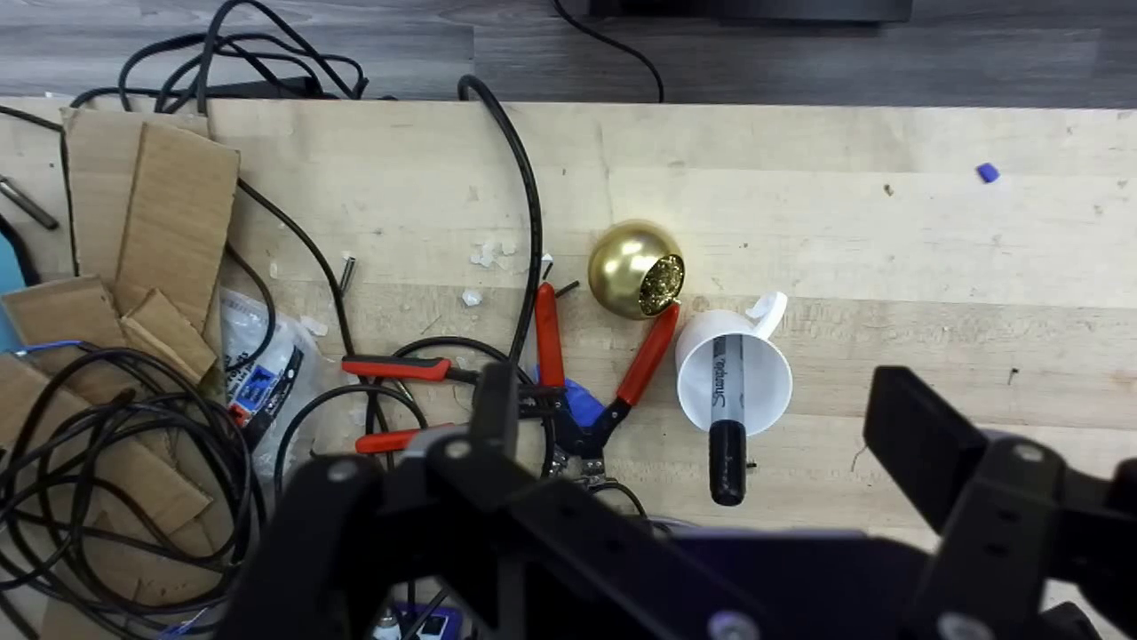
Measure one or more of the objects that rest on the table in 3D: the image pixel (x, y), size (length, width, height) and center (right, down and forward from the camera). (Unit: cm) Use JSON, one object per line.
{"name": "gold ball", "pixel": [636, 268], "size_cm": [6.3, 6.1, 6.9], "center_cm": [4.8, -3.8, 45.5]}
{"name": "white mug", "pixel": [767, 372], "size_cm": [8.8, 7.3, 8.2], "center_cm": [11.0, 2.4, 45.7]}

